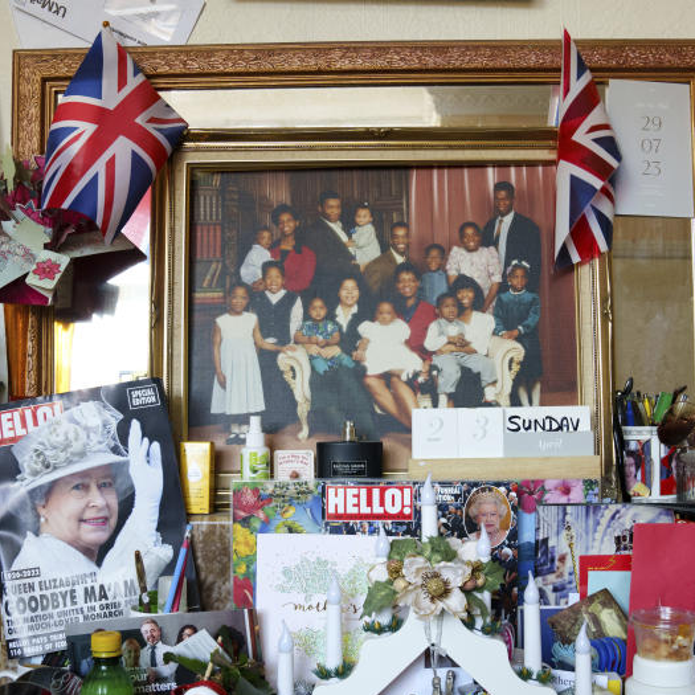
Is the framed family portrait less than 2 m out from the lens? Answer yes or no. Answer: yes
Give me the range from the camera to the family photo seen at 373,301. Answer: 1.44 m
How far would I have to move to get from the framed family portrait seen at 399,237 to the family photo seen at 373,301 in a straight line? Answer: 0.09 m
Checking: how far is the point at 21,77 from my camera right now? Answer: 1.46 m
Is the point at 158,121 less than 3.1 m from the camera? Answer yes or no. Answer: yes
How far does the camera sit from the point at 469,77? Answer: 1.44 m
